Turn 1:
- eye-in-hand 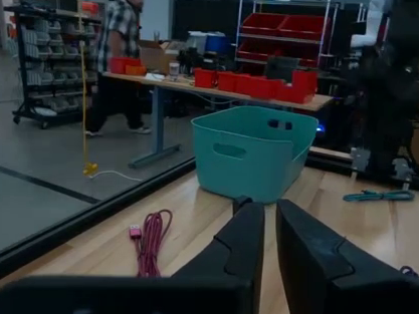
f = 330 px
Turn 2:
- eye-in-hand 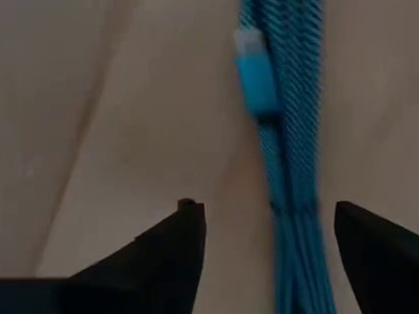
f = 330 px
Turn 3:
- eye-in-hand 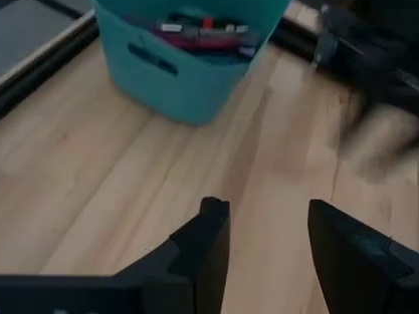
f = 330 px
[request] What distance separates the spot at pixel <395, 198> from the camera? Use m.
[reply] 0.45 meters
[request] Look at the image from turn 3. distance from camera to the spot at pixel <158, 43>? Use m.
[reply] 0.33 meters
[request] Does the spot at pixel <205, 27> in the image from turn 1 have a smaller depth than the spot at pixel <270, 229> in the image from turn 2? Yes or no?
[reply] no
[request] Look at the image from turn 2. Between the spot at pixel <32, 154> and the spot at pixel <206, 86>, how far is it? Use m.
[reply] 0.07 meters
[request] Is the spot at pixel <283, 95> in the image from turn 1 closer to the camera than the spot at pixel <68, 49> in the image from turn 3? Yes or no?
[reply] no
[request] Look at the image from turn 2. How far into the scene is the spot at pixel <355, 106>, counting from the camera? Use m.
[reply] 0.13 meters
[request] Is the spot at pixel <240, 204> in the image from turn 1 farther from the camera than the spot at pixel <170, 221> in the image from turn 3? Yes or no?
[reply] yes
